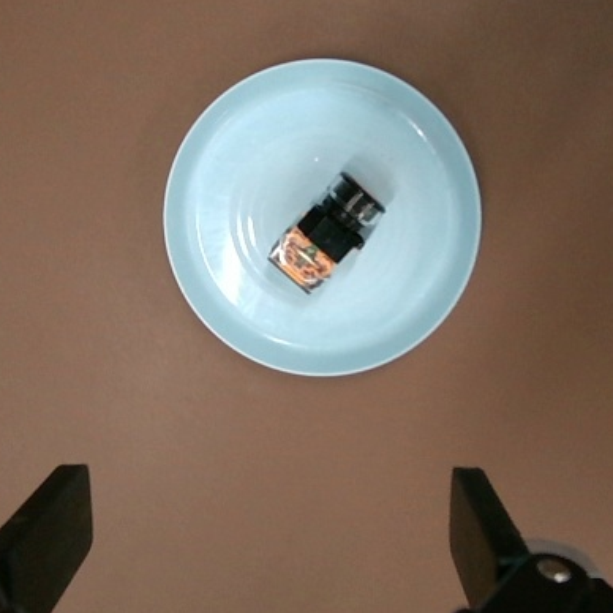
**Question:** How big is the sideways gap from the hand to the light blue plate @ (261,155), and which way?
**Answer:** Left: 1.9 cm

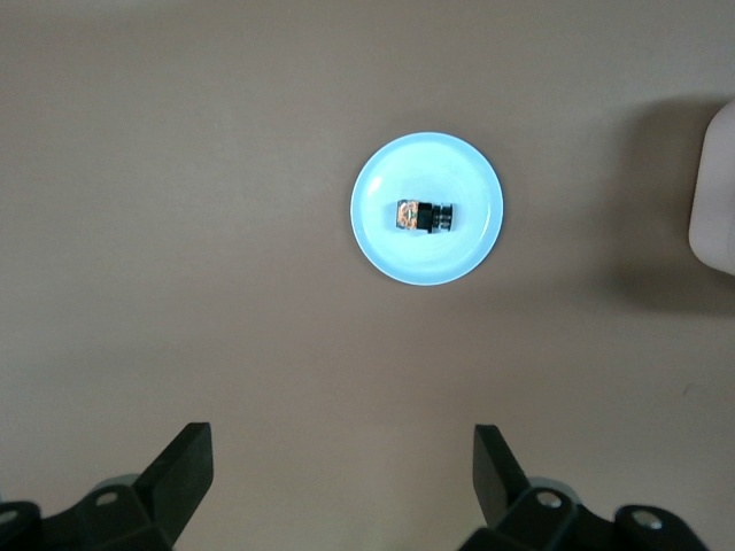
**Question:** How big is the sideways gap from the hand to the light blue plate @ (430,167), and which way?
**Answer:** Right: 8.2 cm

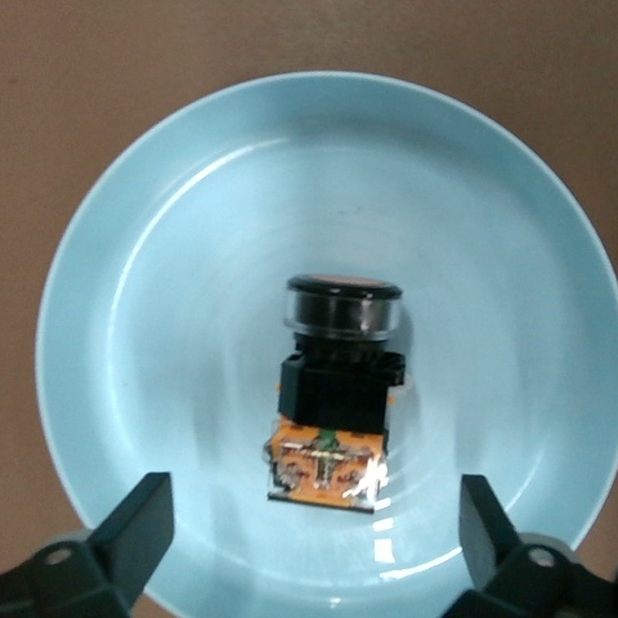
**Question:** How big is the sideways gap from the hand to the light blue plate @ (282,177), and which way?
**Answer:** Left: 1.1 cm

